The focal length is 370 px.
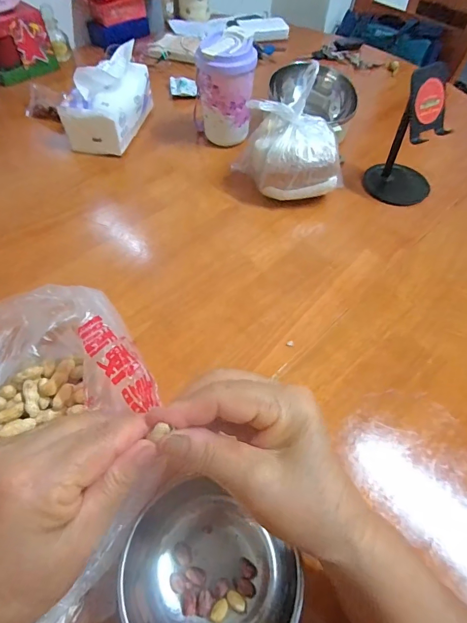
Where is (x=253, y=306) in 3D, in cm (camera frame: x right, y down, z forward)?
(2.3, -0.6, 43.5)

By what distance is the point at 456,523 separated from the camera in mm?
309

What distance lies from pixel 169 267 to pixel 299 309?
0.170 m

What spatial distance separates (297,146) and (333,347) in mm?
271

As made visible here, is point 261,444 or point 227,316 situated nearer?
point 261,444

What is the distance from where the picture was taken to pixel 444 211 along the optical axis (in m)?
0.541

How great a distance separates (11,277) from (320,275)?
0.375m

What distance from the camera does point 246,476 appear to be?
0.192 m

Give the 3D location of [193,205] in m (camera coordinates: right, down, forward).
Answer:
(-0.059, -0.156, 0.553)

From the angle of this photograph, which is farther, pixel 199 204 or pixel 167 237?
pixel 199 204

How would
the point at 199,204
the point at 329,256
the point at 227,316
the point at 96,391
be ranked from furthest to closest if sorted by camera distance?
1. the point at 199,204
2. the point at 329,256
3. the point at 227,316
4. the point at 96,391

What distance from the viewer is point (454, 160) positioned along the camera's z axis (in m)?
0.612

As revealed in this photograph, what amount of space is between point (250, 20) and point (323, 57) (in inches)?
8.64

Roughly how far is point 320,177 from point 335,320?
0.679 feet

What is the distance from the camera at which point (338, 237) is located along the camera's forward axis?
50.7 cm

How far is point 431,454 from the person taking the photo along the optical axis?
0.341 metres

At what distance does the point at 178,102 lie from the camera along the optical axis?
73.5 cm

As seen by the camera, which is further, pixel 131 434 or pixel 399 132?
pixel 399 132

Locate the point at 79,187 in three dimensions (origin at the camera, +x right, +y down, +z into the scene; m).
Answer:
(-0.236, -0.190, 0.575)

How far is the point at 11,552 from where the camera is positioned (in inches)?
6.63

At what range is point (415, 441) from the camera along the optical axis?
348 mm

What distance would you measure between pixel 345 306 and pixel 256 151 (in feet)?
0.812

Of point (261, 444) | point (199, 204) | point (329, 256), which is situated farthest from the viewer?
point (199, 204)
